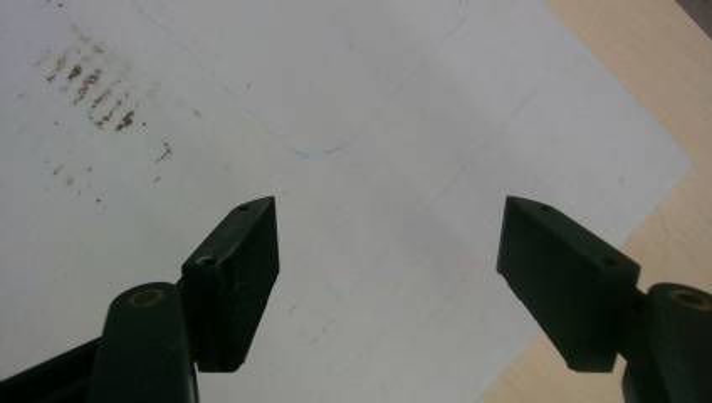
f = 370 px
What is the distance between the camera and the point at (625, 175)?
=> 10.2 inches.
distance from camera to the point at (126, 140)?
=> 9.5 inches.
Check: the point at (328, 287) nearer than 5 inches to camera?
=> No.
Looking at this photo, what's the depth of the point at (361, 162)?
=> 9.8 inches.
